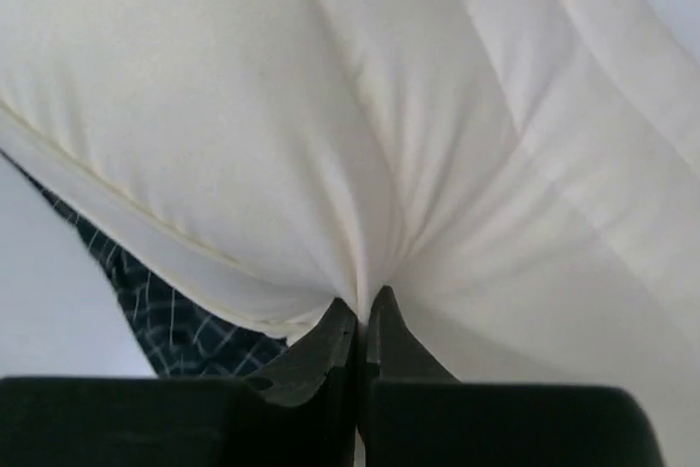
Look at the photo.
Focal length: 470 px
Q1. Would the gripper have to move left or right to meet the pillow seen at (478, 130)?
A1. Right.

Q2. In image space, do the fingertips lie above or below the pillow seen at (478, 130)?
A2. Below.

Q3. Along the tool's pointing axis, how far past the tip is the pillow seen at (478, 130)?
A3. 11.0 cm.

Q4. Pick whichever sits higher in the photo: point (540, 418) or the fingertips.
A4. The fingertips.

